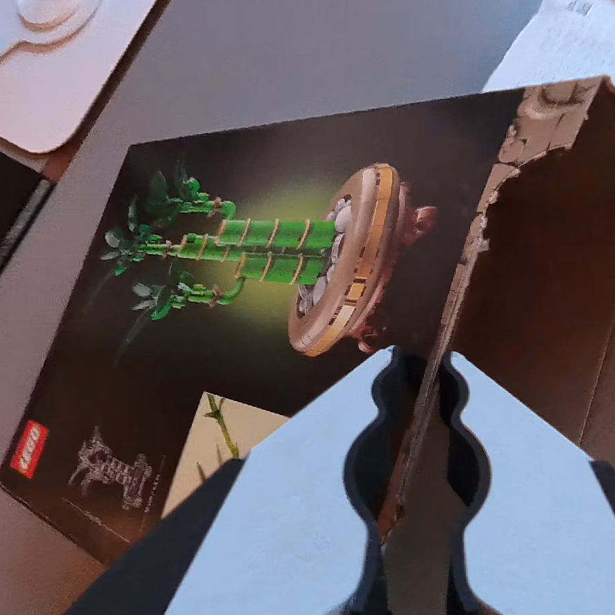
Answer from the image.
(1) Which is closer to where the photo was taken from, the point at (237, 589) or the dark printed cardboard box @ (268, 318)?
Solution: the point at (237, 589)
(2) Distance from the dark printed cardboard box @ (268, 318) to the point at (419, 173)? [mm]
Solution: ~67 mm
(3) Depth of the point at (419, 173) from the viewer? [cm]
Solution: ~17.0 cm
